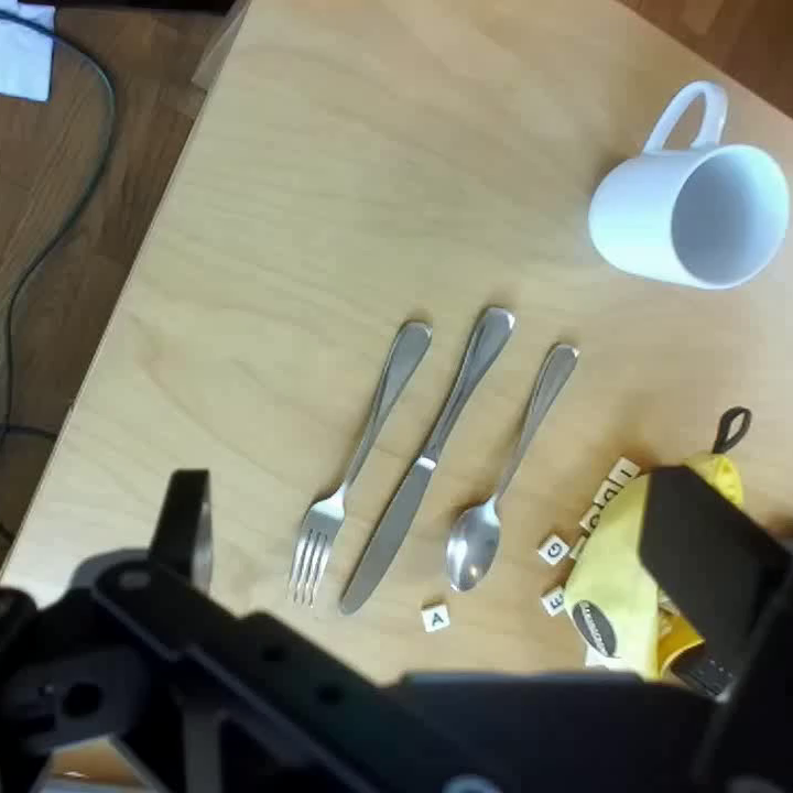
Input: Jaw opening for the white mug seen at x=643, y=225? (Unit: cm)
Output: Roughly 10.8 cm
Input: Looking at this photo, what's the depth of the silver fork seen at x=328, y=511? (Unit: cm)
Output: Roughly 57.4 cm
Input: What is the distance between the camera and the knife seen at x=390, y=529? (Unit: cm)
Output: Roughly 58.6 cm
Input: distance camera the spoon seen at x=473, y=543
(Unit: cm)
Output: Roughly 59.1 cm
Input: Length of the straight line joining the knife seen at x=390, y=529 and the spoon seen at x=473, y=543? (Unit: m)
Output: Roughly 0.062 m
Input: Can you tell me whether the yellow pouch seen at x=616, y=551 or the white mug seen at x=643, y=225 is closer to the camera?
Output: The white mug
